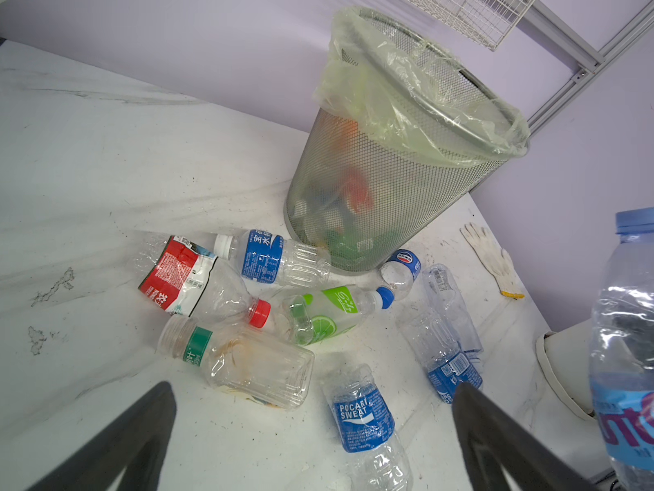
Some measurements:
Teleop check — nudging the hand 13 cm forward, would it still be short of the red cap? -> Yes.
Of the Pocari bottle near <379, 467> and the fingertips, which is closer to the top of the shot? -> The fingertips.
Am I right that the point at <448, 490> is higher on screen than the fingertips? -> No.
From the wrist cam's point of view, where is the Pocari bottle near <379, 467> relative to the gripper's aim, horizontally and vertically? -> 6.8 cm to the right, 23.7 cm down.
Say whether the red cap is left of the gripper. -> Yes.
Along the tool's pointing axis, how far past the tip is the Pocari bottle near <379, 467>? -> 9.6 cm.
